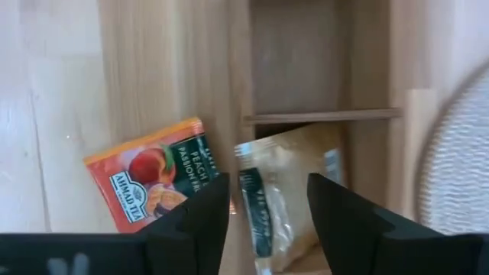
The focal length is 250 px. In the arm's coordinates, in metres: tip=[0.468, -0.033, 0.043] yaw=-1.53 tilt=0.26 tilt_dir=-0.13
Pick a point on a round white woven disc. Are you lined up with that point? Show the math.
Round white woven disc: pixel (454, 182)
Going straight down, the gripper lands at: (266, 177)
Offset right in the picture ≈ 0.129 m
Offset up in the picture ≈ -0.015 m
Picture right, in the arm's axes = (cos(yaw), sin(yaw)) = (cos(-1.53), sin(-1.53)) = (0.041, -0.999)
Picture up, in the arm's axes = (-sin(yaw), cos(yaw)) = (0.999, 0.041)
Move = offset right × picture right + offset up × picture up = 0.129 × (0.041, -0.999) + (-0.015) × (0.999, 0.041) = (-0.010, -0.129) m
New position = tip + move = (0.468, -0.033) + (-0.010, -0.129) = (0.458, -0.162) m
Distance to move = √((-0.010)² + (-0.129)²) = 0.129 m
Lined up (within 0.02 m)? 0.129 ≥ 0.02, so no
